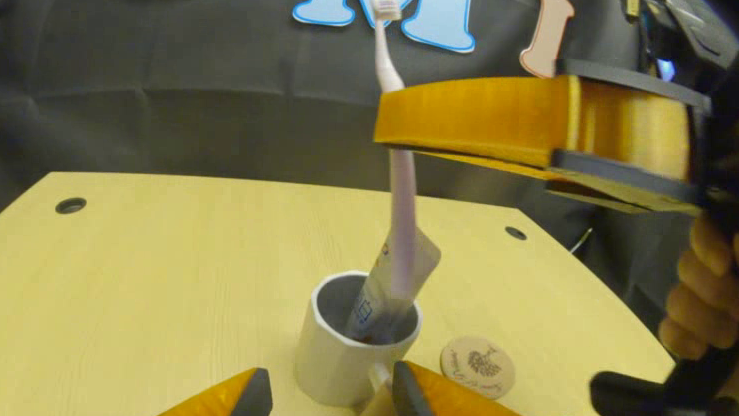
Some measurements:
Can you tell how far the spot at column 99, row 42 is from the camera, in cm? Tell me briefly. Along the camera's viewing axis, the spot at column 99, row 42 is 37.1 cm out.
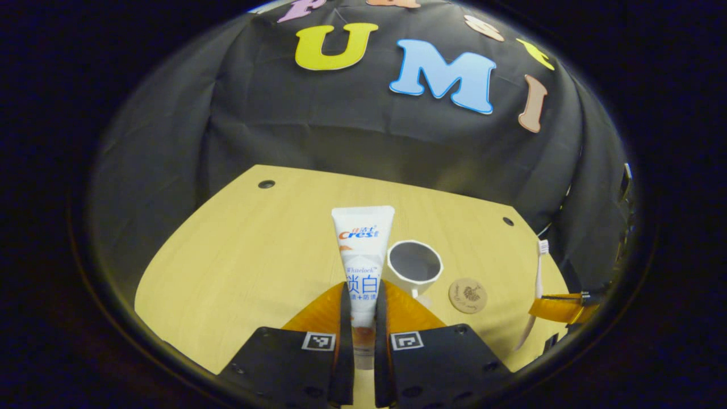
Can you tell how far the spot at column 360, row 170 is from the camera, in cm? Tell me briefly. Along the camera's viewing axis, the spot at column 360, row 170 is 67.5 cm out.
